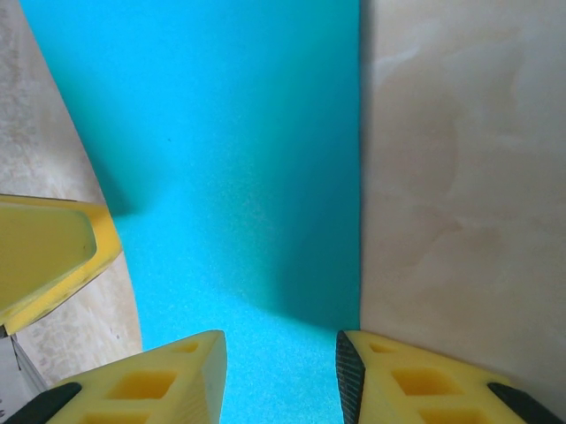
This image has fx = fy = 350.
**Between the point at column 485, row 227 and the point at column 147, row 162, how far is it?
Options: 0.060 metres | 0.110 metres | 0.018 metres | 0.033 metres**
0.110 metres

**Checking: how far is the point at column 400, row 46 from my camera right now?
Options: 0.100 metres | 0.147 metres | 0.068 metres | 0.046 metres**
0.068 metres

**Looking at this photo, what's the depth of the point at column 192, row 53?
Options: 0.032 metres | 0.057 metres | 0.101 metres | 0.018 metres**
0.101 metres

